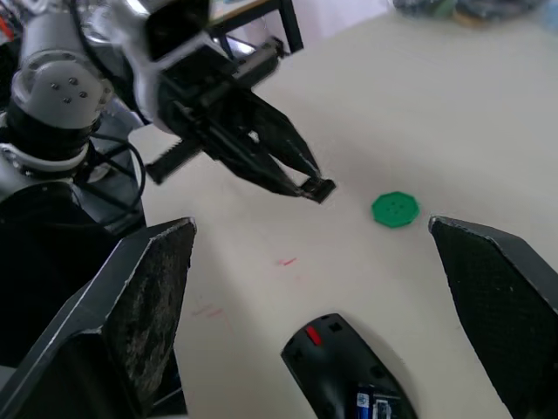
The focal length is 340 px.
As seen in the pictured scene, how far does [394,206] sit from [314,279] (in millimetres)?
112

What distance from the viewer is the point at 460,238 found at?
0.282ft

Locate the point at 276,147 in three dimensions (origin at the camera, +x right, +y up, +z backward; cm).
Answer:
(0.0, 3.3, -18.8)

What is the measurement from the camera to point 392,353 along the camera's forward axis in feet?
0.839

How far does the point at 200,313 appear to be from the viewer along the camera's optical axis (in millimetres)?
337

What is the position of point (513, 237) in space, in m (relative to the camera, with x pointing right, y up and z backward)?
(0.053, -0.007, -0.076)

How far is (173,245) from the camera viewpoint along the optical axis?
0.085m

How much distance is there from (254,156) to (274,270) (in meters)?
0.192

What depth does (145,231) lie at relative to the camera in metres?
0.078

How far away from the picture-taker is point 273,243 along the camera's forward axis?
37.0cm

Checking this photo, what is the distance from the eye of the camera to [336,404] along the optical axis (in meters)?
0.223

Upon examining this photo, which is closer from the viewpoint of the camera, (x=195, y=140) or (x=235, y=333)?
(x=195, y=140)

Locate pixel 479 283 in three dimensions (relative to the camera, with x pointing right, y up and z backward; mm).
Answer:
(47, -18, -77)

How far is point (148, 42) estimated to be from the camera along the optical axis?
0.181m

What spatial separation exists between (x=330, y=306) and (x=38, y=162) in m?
0.280

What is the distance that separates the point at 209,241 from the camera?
0.403 m

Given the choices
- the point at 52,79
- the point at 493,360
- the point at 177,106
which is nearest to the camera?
the point at 493,360

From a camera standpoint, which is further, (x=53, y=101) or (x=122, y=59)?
(x=53, y=101)

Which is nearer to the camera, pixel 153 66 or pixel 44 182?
pixel 153 66

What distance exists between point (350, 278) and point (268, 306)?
0.267 feet

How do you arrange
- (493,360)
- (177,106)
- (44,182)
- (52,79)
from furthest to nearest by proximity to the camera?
(44,182) → (52,79) → (177,106) → (493,360)

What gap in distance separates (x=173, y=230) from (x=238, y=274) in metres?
0.277
